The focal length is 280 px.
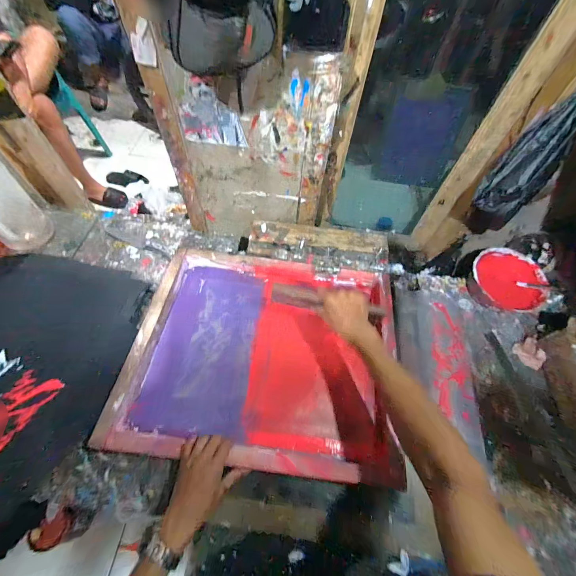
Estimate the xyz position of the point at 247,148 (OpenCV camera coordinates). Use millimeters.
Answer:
(-94, -327, 654)

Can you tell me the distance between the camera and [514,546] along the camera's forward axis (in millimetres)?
294

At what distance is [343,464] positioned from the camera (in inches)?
20.81

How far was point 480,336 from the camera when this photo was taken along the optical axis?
68.9 cm

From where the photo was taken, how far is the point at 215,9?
13.39 inches

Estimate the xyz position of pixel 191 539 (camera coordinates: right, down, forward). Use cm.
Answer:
(-14.4, 37.4, 41.5)

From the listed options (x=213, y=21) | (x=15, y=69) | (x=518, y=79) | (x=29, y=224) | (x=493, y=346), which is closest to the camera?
(x=213, y=21)

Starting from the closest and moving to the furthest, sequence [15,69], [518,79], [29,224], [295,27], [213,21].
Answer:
[213,21] → [295,27] → [518,79] → [29,224] → [15,69]

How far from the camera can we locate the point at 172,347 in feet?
2.04

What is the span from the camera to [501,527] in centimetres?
30.9

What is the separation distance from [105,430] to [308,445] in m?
0.39

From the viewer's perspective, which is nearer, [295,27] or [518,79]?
[295,27]

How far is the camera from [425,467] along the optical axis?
1.218 feet

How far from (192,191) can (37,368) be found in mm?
542

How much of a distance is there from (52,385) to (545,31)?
112.1cm

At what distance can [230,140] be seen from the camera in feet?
2.10

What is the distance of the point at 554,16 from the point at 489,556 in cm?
82.2

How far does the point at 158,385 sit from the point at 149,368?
0.04m

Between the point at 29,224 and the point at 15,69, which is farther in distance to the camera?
the point at 15,69

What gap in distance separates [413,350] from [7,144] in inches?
43.38

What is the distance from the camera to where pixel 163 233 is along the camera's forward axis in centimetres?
80.7

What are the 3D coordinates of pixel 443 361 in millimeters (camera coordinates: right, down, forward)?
(314, 149, 563)

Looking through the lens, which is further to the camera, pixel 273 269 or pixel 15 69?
pixel 15 69
